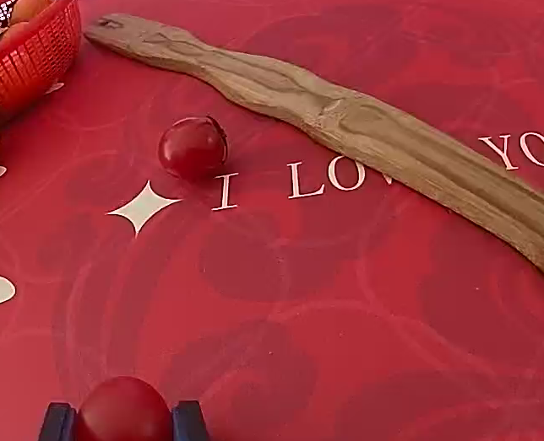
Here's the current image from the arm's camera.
In terms of distance from the camera, does pixel (170, 97) exceed pixel (62, 342)? (yes/no) Yes.
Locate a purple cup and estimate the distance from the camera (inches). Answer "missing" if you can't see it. missing
what is distance of the long wooden stick at pixel (456, 196) to the camera
Use a full sentence. Answer "missing" if you can't see it. Seen from the camera, the long wooden stick at pixel (456, 196) lies at a depth of 6.1 inches.
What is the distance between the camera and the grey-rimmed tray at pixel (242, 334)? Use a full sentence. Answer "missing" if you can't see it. missing
